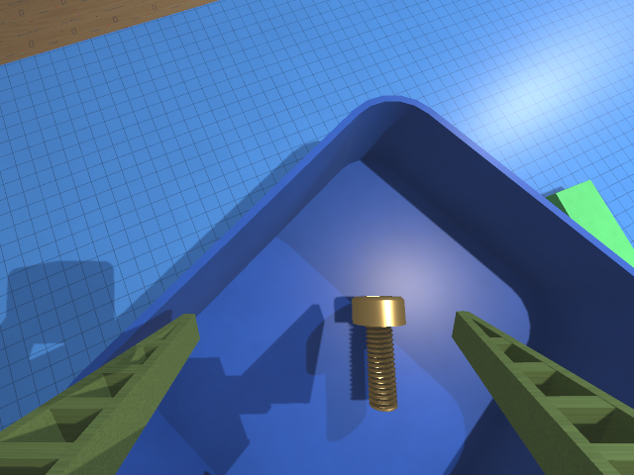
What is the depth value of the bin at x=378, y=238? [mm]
Approx. 217mm
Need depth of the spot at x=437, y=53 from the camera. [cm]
Approx. 26.3cm
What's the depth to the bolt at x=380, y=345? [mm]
Approx. 175mm
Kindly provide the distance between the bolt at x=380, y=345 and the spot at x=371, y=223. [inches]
Approx. 3.9in
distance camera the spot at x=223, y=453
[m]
Approx. 0.179m
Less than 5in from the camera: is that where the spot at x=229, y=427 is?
No
